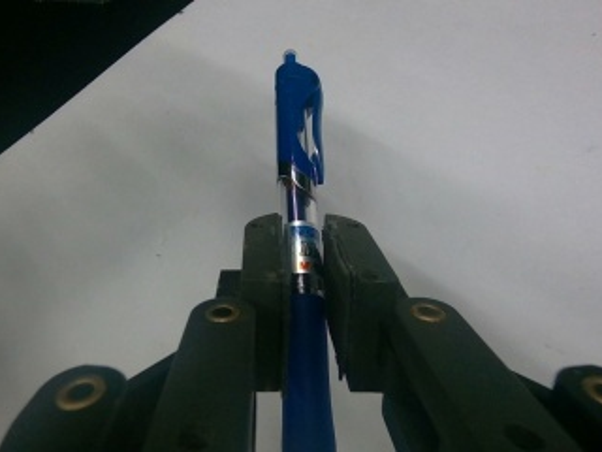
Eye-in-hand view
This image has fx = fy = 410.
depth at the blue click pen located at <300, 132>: 111 mm
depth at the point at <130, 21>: 263 mm
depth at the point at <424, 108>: 186 mm
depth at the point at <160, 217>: 185 mm
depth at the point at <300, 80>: 124 mm
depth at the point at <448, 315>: 68 mm
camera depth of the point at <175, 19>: 265 mm
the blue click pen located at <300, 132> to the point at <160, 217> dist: 101 mm
